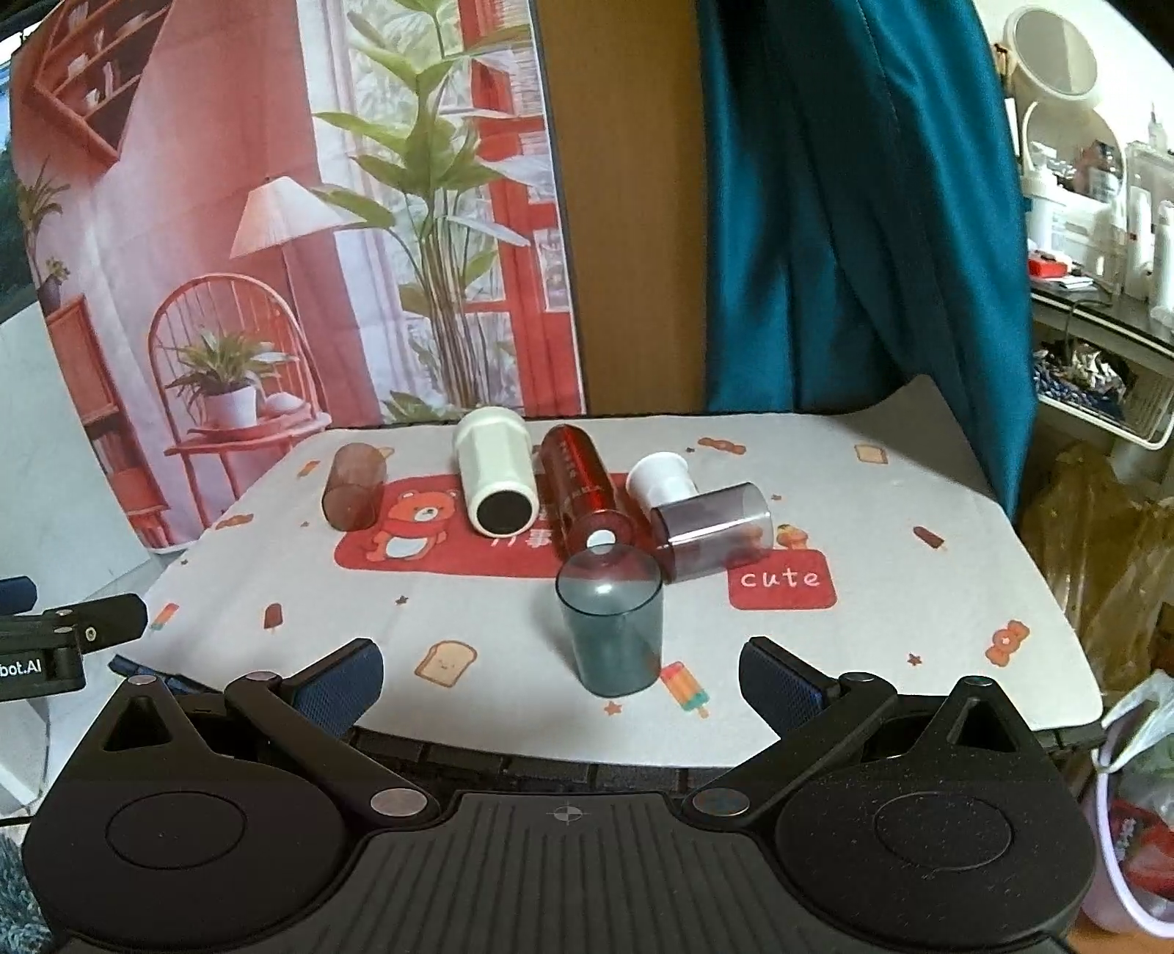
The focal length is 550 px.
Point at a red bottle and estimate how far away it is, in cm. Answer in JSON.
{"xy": [580, 488], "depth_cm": 50.4}
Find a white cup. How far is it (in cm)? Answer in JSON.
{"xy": [658, 481], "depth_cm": 50.3}
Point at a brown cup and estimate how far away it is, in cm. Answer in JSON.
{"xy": [352, 494], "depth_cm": 56.8}
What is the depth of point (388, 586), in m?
0.50
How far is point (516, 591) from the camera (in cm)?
48.3
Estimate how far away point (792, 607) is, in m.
0.42
